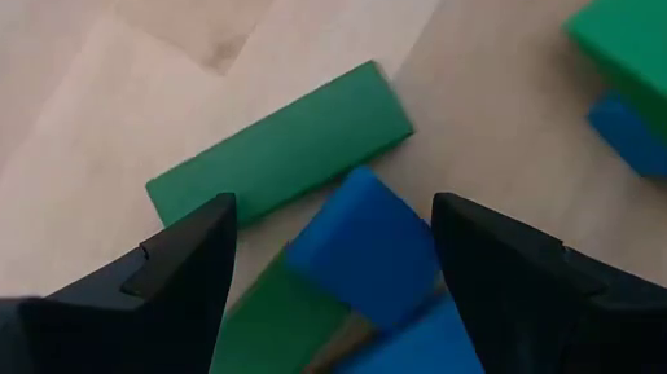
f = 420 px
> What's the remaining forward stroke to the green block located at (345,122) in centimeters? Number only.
1.6
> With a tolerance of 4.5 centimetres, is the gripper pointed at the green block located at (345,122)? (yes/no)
yes
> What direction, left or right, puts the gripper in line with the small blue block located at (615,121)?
right
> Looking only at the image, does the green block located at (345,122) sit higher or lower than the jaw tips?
higher
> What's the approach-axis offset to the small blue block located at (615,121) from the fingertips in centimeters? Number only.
1.8
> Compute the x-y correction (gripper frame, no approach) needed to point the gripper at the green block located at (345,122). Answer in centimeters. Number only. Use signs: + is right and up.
(0.5, 2.1)
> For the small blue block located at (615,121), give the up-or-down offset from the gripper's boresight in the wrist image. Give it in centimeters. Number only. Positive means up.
2.1
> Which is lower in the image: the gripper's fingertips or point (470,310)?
point (470,310)
